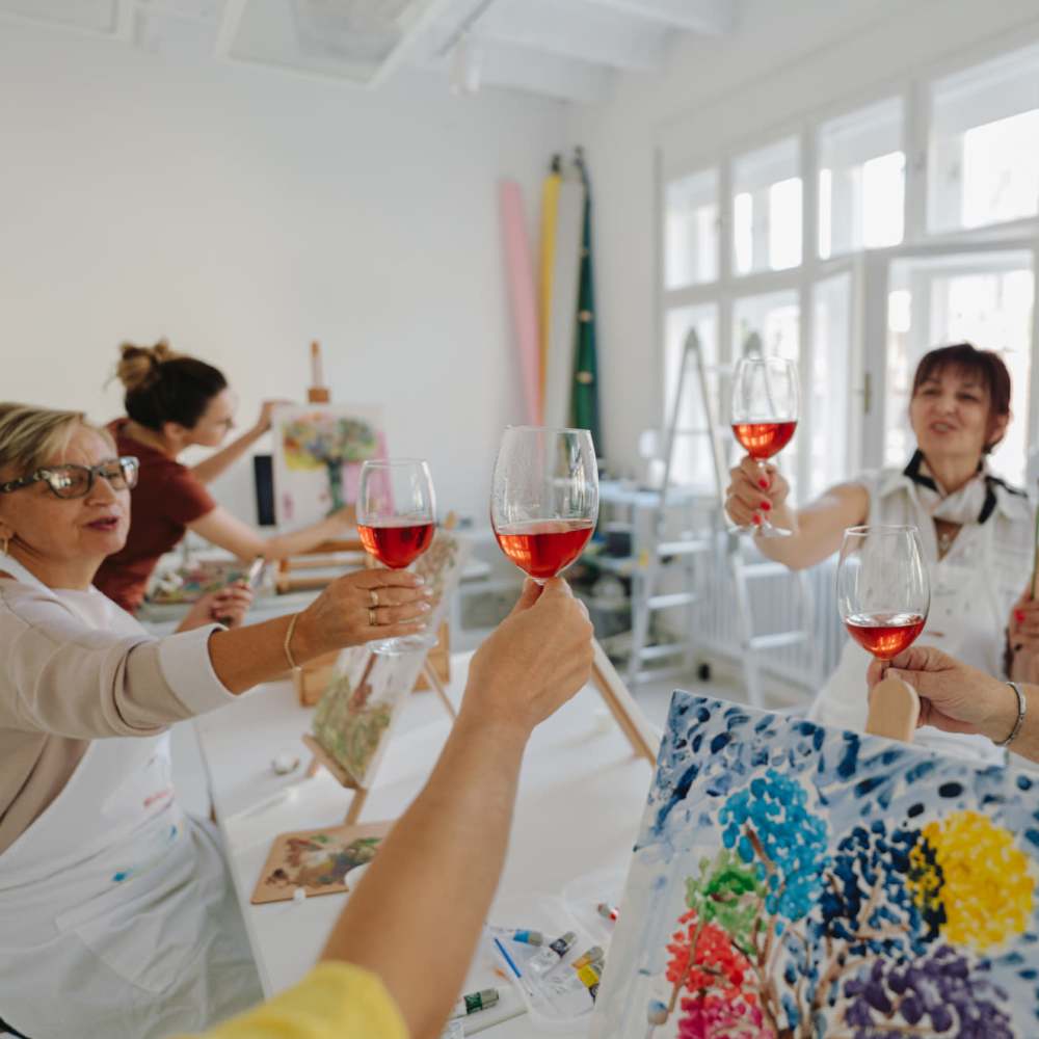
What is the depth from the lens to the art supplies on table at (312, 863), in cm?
132.7
